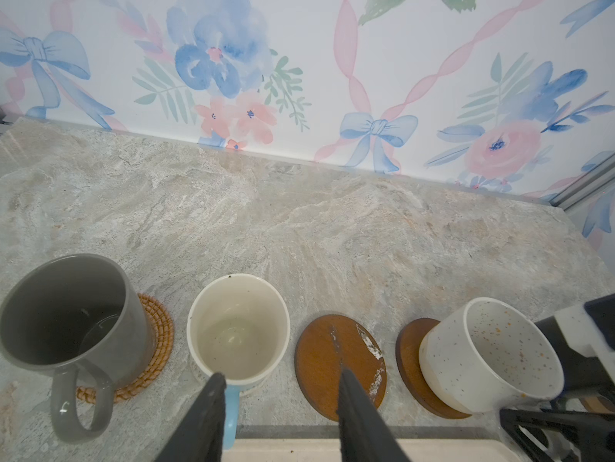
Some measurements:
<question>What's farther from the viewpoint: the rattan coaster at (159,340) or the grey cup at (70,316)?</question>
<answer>the rattan coaster</answer>
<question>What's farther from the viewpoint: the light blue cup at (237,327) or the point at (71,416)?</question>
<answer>the light blue cup at (237,327)</answer>
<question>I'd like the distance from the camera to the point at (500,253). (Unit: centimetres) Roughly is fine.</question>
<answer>51 centimetres</answer>
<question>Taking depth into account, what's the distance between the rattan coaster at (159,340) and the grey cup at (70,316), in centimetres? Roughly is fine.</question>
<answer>9 centimetres</answer>
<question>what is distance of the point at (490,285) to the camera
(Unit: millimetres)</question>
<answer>460 millimetres</answer>
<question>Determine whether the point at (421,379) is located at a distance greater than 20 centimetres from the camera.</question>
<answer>yes</answer>
